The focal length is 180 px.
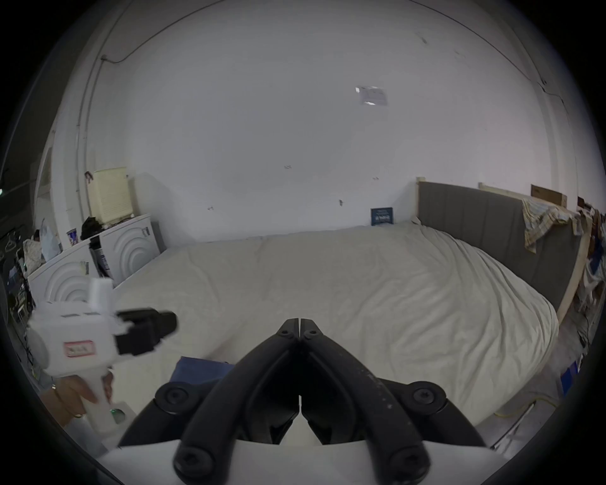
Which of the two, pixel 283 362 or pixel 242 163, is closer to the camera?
pixel 283 362

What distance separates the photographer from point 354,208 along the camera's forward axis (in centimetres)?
122.7

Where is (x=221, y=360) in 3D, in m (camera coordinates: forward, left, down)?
(0.340, 0.195, 0.279)

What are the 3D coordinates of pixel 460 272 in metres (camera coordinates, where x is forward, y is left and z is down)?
(0.492, -0.585, 0.108)

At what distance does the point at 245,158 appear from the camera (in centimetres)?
112.4

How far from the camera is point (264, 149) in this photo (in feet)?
3.619

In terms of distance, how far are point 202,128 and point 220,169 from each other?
15.18 inches

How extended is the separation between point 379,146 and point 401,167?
22.1 centimetres

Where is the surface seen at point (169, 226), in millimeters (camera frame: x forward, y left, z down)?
(1306, 1193, -151)

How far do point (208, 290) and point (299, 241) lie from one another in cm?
58.7

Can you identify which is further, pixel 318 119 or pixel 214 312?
pixel 318 119

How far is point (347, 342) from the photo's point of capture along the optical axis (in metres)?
0.374

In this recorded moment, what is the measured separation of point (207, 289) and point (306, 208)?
0.845m

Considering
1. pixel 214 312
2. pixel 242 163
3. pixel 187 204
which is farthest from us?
pixel 187 204

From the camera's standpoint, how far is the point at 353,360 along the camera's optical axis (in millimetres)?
65

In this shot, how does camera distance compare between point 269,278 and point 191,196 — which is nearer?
point 269,278

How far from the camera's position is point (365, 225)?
4.128ft

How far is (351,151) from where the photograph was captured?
1.095 meters

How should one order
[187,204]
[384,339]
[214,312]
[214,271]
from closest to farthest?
[384,339], [214,312], [214,271], [187,204]

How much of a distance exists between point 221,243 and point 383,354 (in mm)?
1149

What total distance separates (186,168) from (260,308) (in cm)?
127.6

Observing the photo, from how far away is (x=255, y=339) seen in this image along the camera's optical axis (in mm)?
405

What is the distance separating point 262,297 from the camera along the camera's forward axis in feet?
1.870
